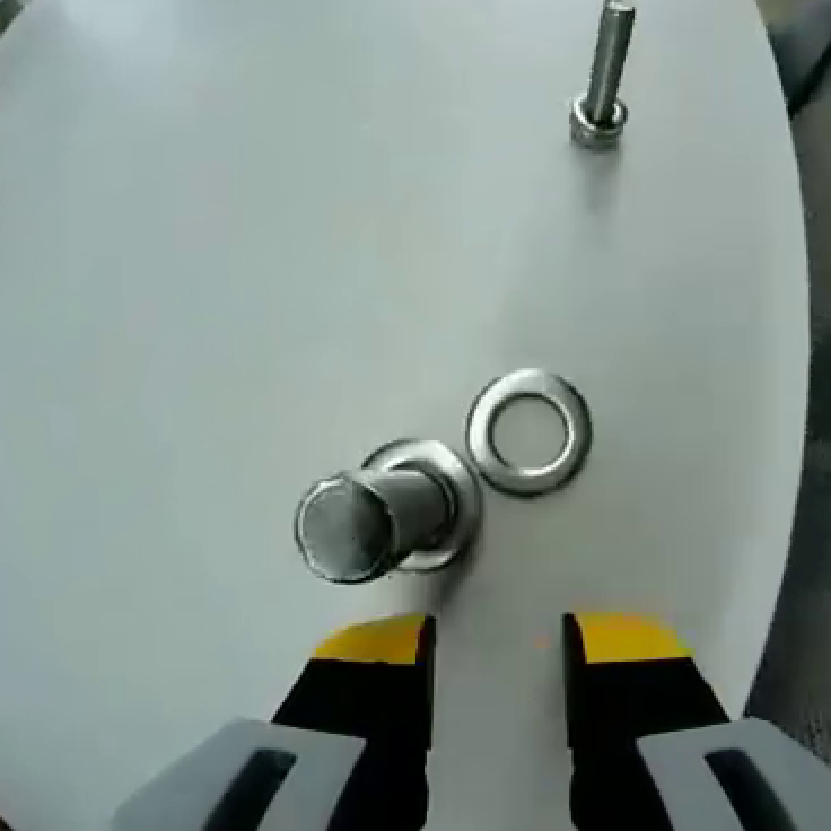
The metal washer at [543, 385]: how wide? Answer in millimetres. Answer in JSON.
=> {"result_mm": 38}
